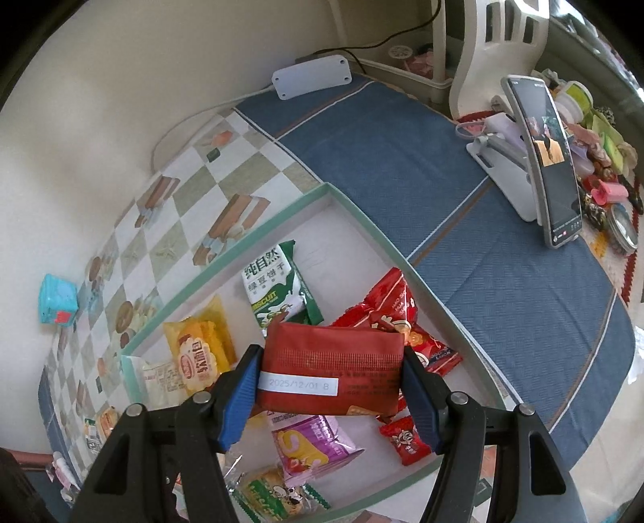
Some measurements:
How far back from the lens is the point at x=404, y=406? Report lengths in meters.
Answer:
roughly 0.154 meters
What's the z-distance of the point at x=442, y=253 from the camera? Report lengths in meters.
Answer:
roughly 0.193 meters
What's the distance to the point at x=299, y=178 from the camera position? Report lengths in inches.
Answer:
roughly 9.6 inches
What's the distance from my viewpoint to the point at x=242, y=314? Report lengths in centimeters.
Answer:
roughly 21.2 centimeters
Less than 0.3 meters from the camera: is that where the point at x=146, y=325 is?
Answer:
yep
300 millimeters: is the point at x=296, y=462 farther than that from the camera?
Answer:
nope
